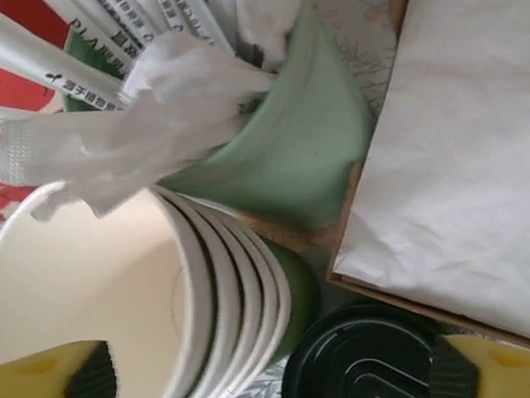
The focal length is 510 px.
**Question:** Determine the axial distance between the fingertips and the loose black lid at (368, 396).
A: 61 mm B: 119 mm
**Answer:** B

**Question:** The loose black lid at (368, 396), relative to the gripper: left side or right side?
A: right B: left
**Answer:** A

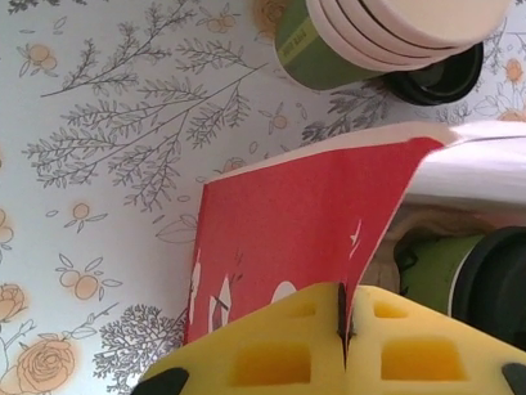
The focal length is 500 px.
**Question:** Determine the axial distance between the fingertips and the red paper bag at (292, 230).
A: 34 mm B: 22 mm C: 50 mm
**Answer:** A

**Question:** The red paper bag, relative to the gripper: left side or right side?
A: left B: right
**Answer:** A

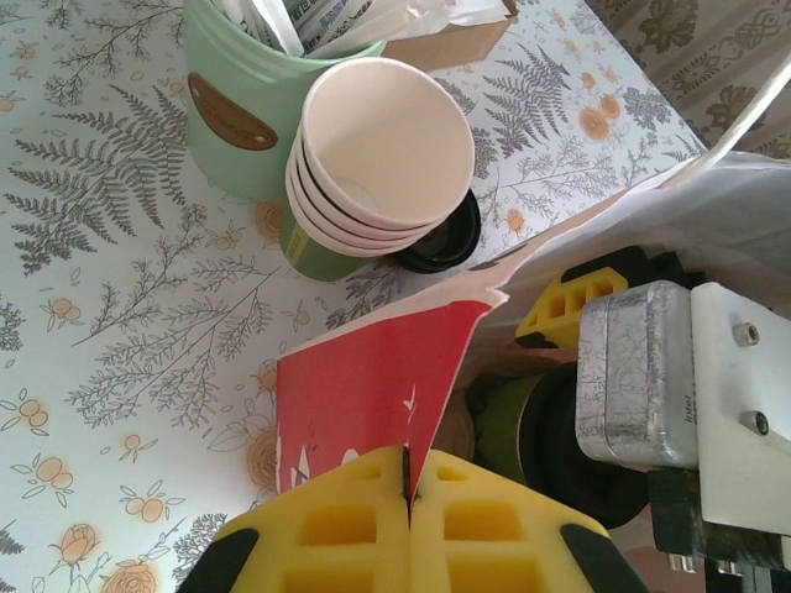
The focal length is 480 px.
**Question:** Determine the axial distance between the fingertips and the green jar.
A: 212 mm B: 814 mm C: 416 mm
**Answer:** A

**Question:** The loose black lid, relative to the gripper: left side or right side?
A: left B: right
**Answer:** B

